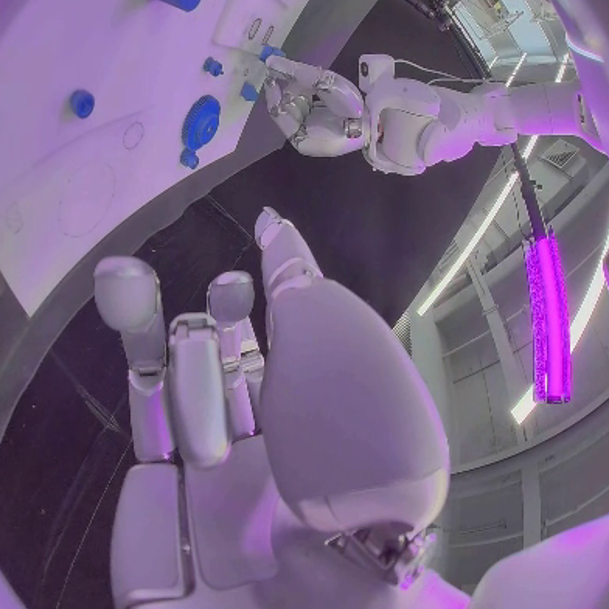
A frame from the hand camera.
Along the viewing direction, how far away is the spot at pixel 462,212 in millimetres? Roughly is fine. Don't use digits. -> One thousand seventy-one millimetres
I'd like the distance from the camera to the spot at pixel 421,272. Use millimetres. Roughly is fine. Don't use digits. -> One thousand two hundred thirty-one millimetres
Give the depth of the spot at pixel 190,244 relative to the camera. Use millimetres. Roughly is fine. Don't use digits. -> Six hundred eighty millimetres
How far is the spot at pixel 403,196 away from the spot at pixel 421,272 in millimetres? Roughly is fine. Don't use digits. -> Four hundred twenty-one millimetres
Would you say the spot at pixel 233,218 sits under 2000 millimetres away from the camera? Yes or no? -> Yes
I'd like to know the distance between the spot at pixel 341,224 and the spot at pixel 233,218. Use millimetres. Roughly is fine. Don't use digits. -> Five hundred seventy-four millimetres
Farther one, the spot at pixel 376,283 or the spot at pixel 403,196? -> The spot at pixel 376,283
